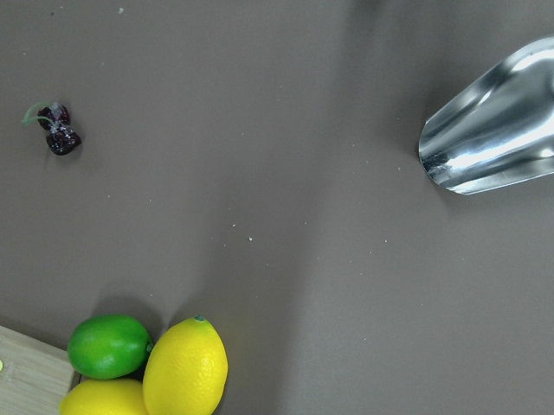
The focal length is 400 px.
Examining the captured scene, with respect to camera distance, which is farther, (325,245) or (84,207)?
(84,207)

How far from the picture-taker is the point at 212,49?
36.5 cm

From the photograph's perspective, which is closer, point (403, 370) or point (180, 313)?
point (403, 370)

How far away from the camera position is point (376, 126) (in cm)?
34.6

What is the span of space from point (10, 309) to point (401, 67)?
433 mm

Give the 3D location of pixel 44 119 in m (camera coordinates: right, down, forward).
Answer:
(-0.214, -0.079, 0.366)

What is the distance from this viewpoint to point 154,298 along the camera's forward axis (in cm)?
37.3

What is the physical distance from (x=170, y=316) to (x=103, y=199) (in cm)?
12.7

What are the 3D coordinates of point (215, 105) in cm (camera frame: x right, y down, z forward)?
(-5.7, -9.2, 36.5)

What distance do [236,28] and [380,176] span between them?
186 millimetres

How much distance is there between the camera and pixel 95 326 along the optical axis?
0.34 m

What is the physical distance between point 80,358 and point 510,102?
1.331 ft

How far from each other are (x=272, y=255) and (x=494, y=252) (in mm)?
188

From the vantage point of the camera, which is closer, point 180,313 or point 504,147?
point 504,147

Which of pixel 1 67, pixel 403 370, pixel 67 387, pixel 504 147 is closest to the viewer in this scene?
pixel 504 147

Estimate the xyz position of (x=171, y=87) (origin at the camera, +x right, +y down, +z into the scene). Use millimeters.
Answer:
(-98, -110, 370)

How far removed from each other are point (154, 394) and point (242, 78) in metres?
0.28

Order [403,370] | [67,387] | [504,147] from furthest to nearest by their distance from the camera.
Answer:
1. [67,387]
2. [403,370]
3. [504,147]

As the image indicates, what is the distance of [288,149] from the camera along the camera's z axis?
356mm

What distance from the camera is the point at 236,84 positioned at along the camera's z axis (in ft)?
1.19

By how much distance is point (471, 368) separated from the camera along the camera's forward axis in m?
0.34

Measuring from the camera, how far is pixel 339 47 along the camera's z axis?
1.148 ft

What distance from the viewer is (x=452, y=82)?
1.109 feet
